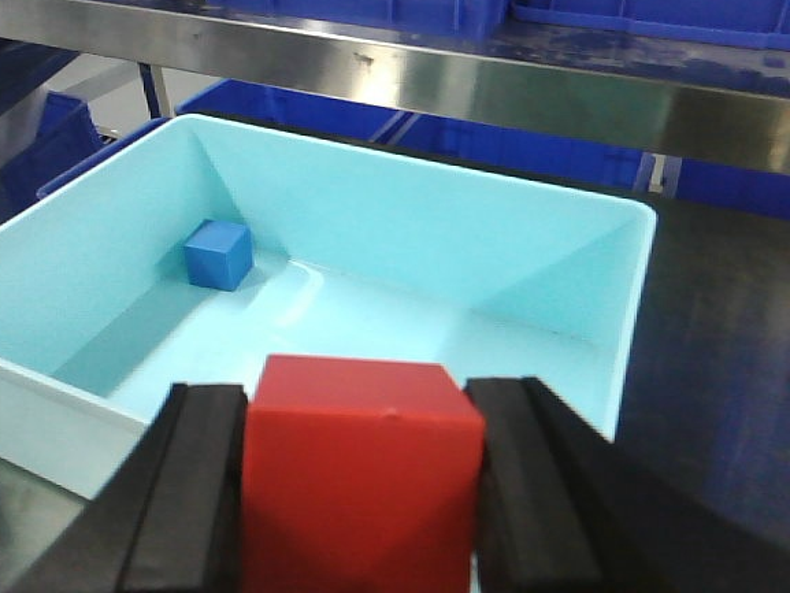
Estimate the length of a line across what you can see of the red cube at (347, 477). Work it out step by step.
True size: about 3.3 cm
Endpoints: (243, 472), (476, 485)
Size in pixels = sqrt((476 - 243)^2 + (485 - 472)^2) = 233 px
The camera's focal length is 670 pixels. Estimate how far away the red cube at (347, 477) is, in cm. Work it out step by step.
Distance from the camera = focal length * true size / size in pixels = 670 * 3.3 / 233 = 9.5 cm
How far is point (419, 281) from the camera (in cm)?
46.3
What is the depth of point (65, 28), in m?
0.750
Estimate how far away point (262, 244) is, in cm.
51.0
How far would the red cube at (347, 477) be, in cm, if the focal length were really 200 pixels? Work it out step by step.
Distance from the camera = focal length * true size / size in pixels = 200 * 3.3 / 233 = 2.8 cm
